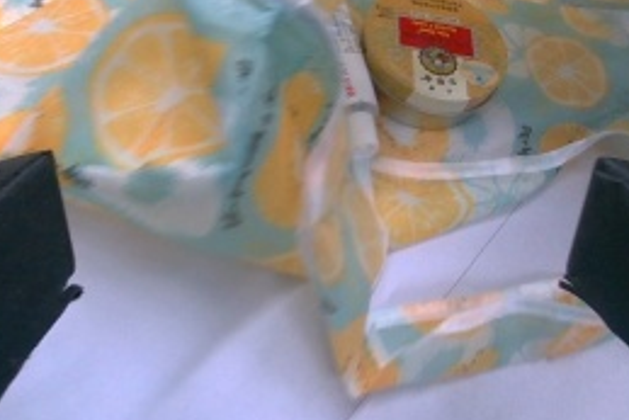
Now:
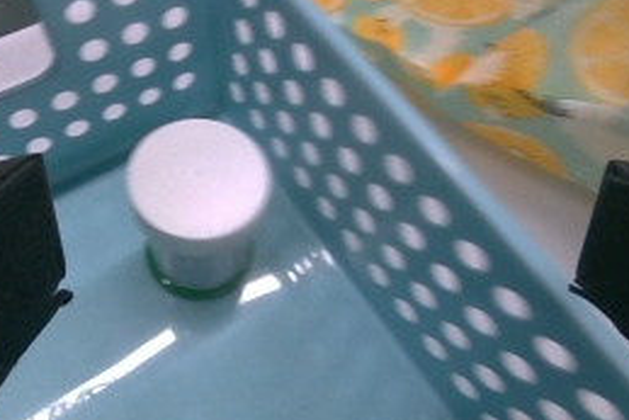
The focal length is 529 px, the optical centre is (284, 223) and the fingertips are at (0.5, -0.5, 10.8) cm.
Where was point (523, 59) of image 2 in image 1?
[47, 121]
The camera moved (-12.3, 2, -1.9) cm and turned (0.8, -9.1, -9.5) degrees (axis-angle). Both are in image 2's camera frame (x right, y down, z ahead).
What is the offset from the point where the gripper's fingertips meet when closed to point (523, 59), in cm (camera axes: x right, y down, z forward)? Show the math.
Match in image 1: (47, 121)
Lens distortion: small
Without the rotation = (47, 121) rotated by (-0.8, 9.1, 9.5) degrees = (160, 105)
Disparity in x = 160 − 523 = -363 px
Pixels from centre = 160 − 284 = -124 px
Depth = (focal length × move right − pixels from centre × move ahead) / disparity = (529 × (-12.3) − (-124) × (-1.9)) / (-363) = (-6506.7 − 235.6) / (-363) = -6742.3 / (-363) = 18.6 cm
Right of the camera = (x − centre x) × depth / focal length = (523 − 284) × 18.6 / 529 = 8.4 cm
Down from the camera = (y − centre y) × depth / focal length = (59 − 223) × 18.6 / 529 = -5.8 cm
Offset = (right, down, depth) − fingertips = (8.4, -5.8, 18.6) − (0.5, -0.5, 10.8) = (7.9, -5.3, 7.8) cm
Between the fingers? no
